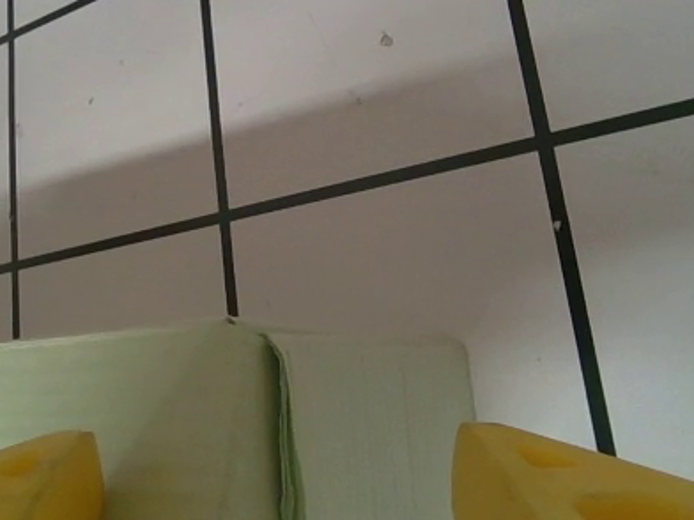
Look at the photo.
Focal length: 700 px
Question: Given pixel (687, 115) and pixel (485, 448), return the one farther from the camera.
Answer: pixel (687, 115)

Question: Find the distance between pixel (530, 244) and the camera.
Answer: about 187 mm

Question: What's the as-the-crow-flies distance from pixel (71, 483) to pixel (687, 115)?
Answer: about 159 mm

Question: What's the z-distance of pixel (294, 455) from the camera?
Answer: about 101 mm

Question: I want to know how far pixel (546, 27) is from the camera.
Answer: about 189 mm

